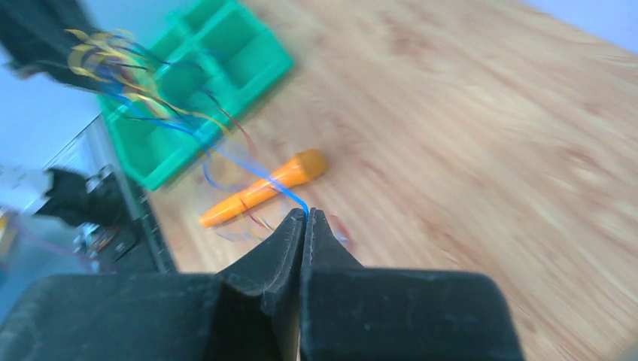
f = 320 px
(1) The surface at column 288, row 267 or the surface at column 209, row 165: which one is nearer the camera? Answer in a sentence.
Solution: Between the surface at column 288, row 267 and the surface at column 209, row 165, the one more in the foreground is the surface at column 288, row 267.
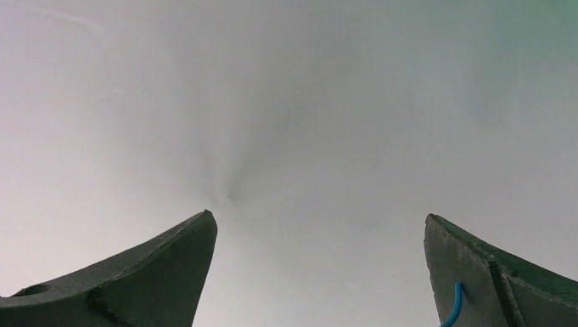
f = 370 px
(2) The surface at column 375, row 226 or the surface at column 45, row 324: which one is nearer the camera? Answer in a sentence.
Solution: Between the surface at column 375, row 226 and the surface at column 45, row 324, the one more in the foreground is the surface at column 45, row 324.
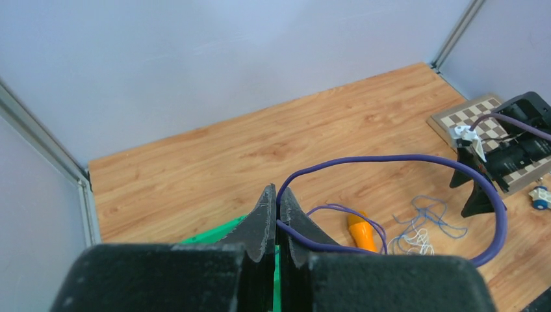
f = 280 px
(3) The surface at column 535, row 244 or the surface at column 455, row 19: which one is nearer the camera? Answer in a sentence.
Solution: Between the surface at column 535, row 244 and the surface at column 455, row 19, the one more in the foreground is the surface at column 535, row 244.
